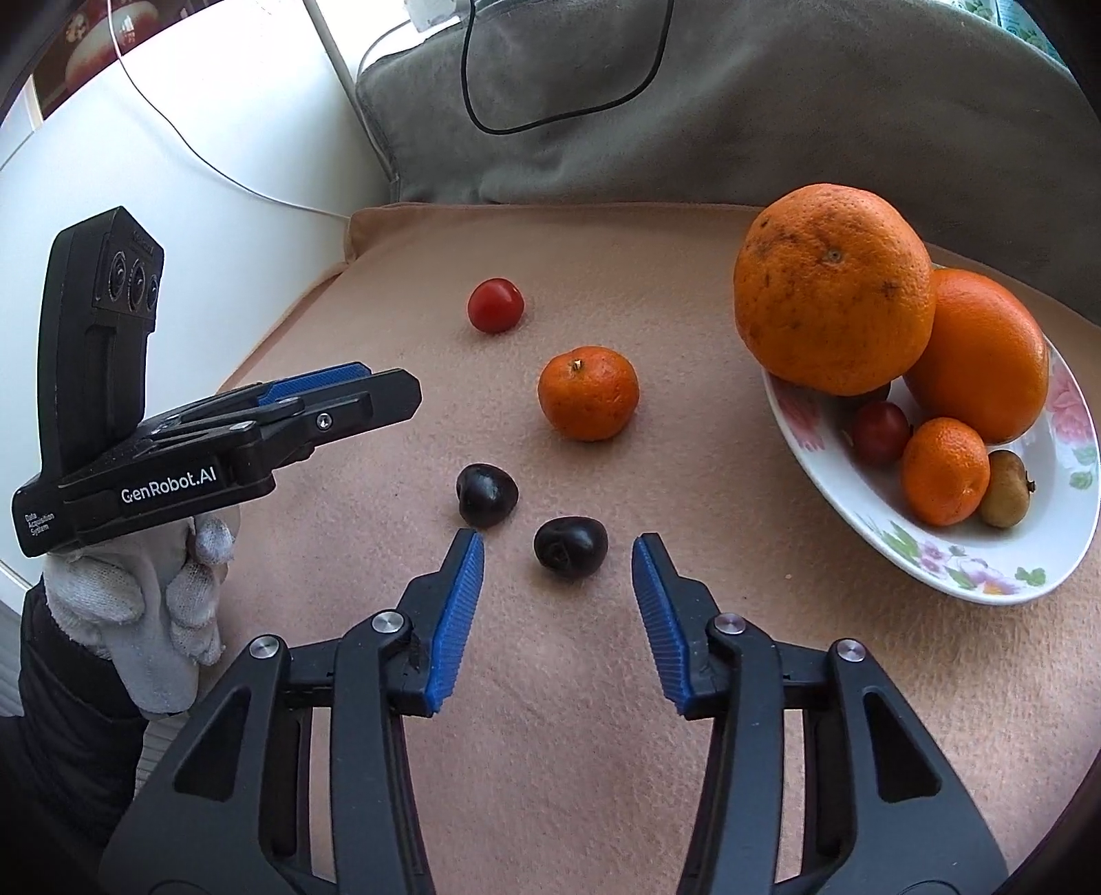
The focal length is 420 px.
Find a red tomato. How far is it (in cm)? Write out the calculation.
Pixel: (495, 309)
Edges: (469, 319), (520, 293)
Size in pixels = √((520 - 469)² + (319 - 293)²) = 57 px
True size ≈ 3.3 cm
Distance = focal length · true size / size in pixels = 420 · 3.3 / 57 = 24.3 cm
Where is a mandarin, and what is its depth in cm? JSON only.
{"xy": [831, 271], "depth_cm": 9.3}
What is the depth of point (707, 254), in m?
0.231
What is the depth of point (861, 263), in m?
0.087
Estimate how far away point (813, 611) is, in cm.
10.8
